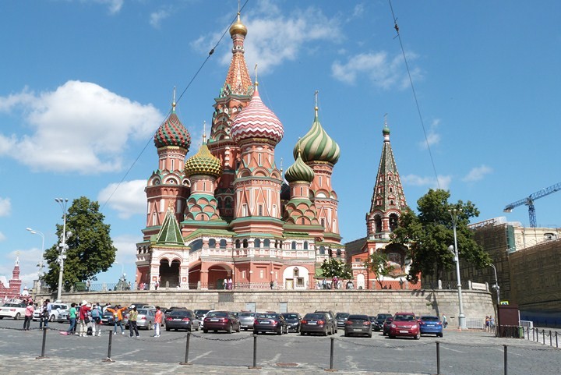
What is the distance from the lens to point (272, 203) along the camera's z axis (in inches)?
2238

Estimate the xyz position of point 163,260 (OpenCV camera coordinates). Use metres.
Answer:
(-10.51, 6.57, 53.09)

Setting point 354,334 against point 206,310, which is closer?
point 354,334

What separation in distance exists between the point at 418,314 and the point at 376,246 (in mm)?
19722

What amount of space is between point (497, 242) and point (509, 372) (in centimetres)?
5615

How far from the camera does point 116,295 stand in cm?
4747

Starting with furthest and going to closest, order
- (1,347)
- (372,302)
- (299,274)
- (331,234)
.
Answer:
(331,234) → (299,274) → (372,302) → (1,347)

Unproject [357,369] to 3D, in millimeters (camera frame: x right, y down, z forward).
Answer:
(1947, 4606, 15023)

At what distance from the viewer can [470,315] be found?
45.0 meters

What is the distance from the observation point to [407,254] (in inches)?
2181

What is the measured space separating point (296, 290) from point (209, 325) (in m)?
19.3

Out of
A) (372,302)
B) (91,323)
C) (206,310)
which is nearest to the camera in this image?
(91,323)

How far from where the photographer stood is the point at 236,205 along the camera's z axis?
188 feet

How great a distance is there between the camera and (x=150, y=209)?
62.2 m

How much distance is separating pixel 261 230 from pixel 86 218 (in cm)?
1566

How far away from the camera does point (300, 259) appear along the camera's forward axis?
183 ft

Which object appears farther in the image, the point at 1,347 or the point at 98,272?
the point at 98,272

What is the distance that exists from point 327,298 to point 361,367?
3078 centimetres

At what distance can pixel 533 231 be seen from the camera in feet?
231

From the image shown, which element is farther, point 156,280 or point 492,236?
point 492,236

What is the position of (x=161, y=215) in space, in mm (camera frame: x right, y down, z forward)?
(-12228, 2887, 60938)

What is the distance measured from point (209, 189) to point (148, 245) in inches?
329

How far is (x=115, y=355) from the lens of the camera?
55.1 ft
